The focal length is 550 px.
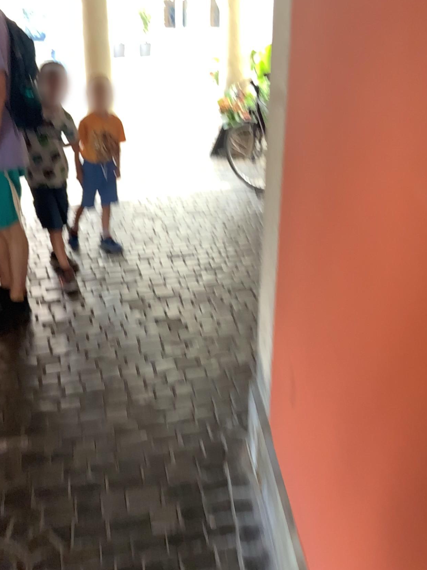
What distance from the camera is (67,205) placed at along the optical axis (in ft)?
11.0

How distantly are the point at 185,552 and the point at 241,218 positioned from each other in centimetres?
332

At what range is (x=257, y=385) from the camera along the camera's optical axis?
1.85m

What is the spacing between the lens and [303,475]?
1297 mm

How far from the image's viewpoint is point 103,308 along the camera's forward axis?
123 inches

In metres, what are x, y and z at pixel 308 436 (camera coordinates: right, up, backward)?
(0.21, -0.34, -1.22)

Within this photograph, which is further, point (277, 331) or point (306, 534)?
point (277, 331)

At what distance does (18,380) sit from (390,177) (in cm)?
213

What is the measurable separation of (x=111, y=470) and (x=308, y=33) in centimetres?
153

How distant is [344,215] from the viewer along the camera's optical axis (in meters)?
0.91

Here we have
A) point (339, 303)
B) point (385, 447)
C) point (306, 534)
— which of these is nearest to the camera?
point (385, 447)

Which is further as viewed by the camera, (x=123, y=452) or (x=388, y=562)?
(x=123, y=452)

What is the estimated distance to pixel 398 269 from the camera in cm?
72

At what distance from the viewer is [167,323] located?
296cm

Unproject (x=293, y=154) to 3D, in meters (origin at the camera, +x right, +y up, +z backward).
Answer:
(0.18, 0.30, -1.26)

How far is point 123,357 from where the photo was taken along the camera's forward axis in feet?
8.69

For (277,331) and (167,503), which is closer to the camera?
(277,331)

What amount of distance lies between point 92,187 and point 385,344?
3.10 m

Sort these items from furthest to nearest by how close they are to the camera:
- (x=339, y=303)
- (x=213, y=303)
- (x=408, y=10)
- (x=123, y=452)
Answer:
1. (x=213, y=303)
2. (x=123, y=452)
3. (x=339, y=303)
4. (x=408, y=10)

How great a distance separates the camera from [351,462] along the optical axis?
93 centimetres

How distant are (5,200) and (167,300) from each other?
1.08 m

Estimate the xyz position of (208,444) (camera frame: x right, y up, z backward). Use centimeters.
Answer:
(-2, -60, -208)

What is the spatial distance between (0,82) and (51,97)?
865 millimetres
